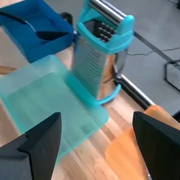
<question>How much farther forward along the gripper's axis is the green tray seen at (46, 104) than the fingertips, in inches? Tell me briefly.</question>
<answer>Around 12.6 in forward.</answer>
<question>Left of the end effector or right of it, where's the green tray seen at (46, 104)? Tell me briefly.</question>
<answer>Easy: left.</answer>
